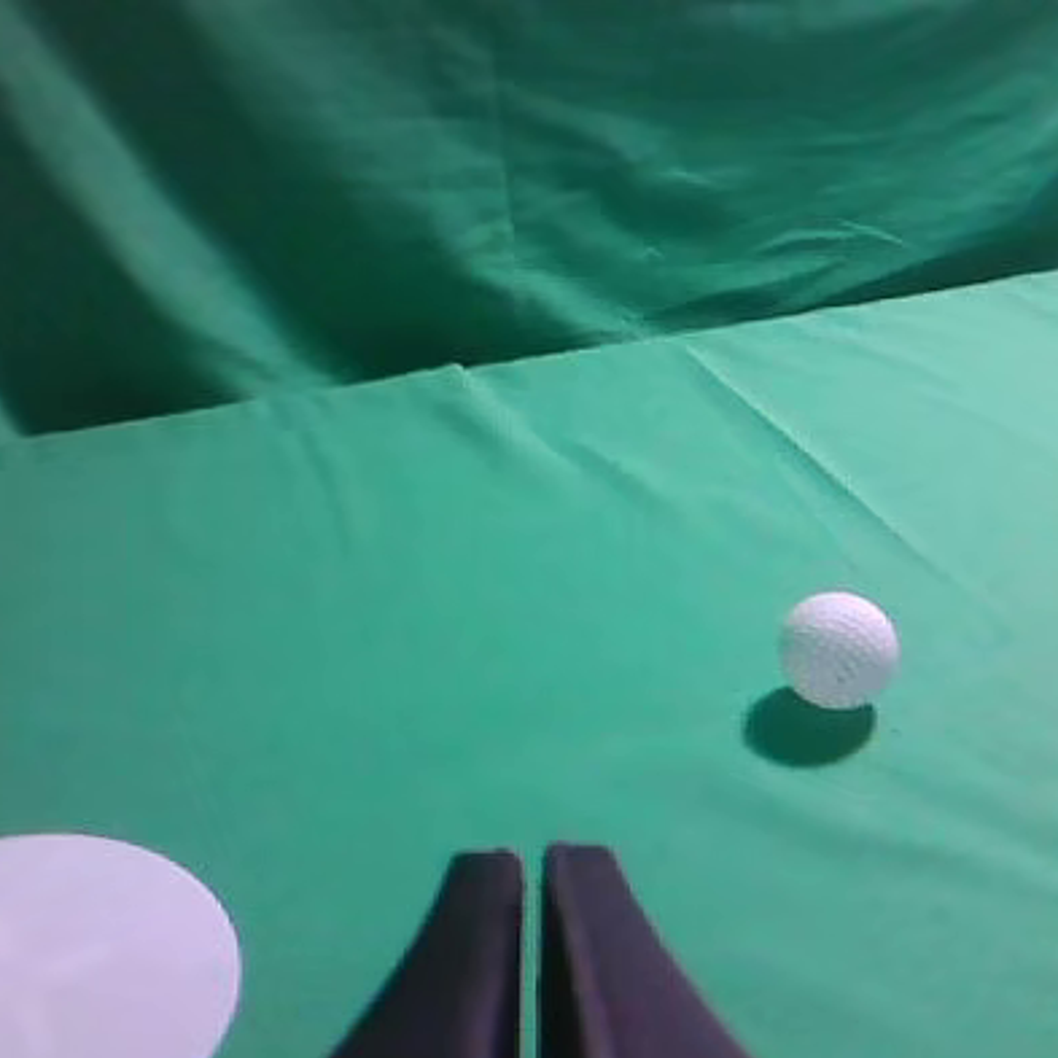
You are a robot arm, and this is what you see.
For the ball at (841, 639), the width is 3.8 centimeters.
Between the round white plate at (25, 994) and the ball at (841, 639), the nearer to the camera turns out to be the round white plate.
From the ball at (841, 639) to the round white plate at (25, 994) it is 26.9 centimeters.
